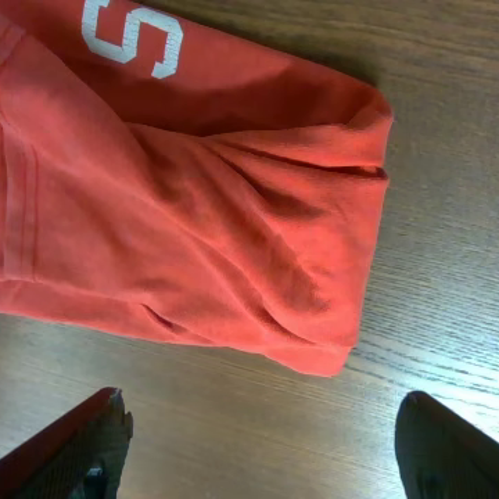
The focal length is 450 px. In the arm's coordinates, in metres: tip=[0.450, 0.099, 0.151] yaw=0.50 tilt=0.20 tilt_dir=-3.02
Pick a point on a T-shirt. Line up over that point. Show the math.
T-shirt: at (103, 168)
Where the gripper would land: (309, 240)
Offset right in the image: about -0.092 m
Offset up in the image: about 0.028 m
Image right, in the arm's axes = (cos(yaw), sin(yaw)) = (cos(0.50), sin(0.50)) = (0.878, 0.479)
Image up, in the arm's axes = (-sin(yaw), cos(yaw)) = (-0.479, 0.878)
Move = offset right * image right + offset up * image up = -0.092 * (0.878, 0.479) + 0.028 * (-0.479, 0.878) = (-0.094, -0.019) m
Target = tip + move = (0.450, 0.099) + (-0.094, -0.019) = (0.356, 0.080) m
Distance to move = sqrt((-0.094)^2 + (-0.019)^2) = 0.096 m
Lined up before the move (within 0.02 m)? 0.096 >= 0.02, so no
